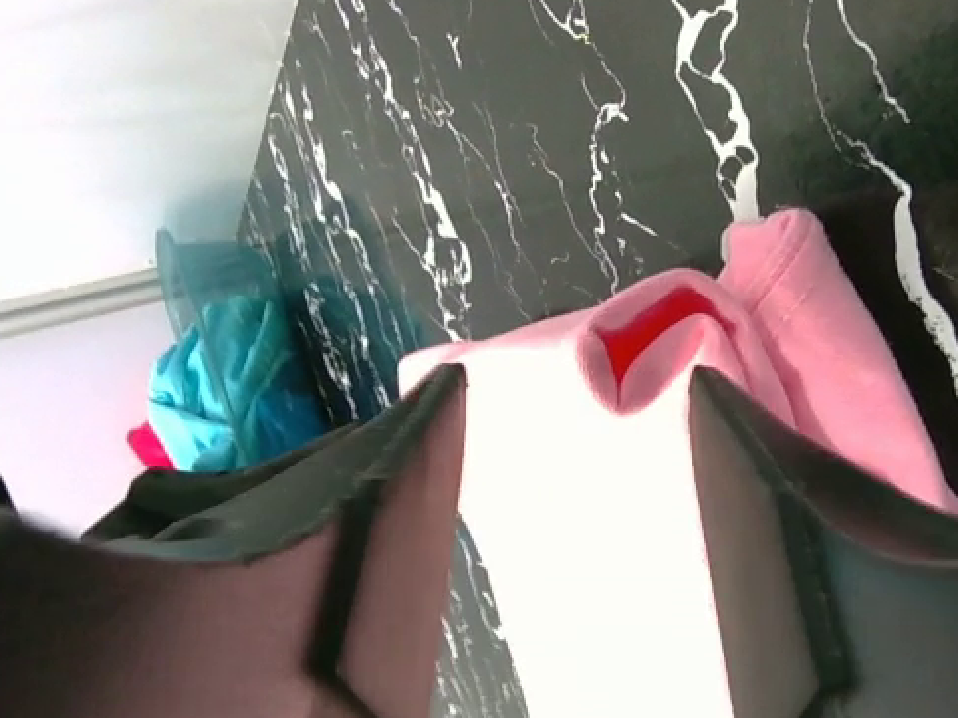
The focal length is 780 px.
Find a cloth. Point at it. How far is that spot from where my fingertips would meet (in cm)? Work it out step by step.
Where the fingertips would meet: at (575, 385), depth ≈ 14.9 cm
Cloth: at (223, 385), depth ≈ 63.9 cm
Ahead = object depth - fingertip depth = 63.9 - 14.9 = 49.0 cm
Right of the fingertips ≈ -29.8 cm
Down from the fingertips ≈ 6.5 cm
Distance = sqrt(ahead^2 + right^2 + down^2) = sqrt(49.0^2 + (-29.8)^2 + 6.5^2) = 57.7 cm
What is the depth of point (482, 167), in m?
0.32
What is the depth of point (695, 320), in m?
0.17
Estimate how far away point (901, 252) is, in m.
0.17
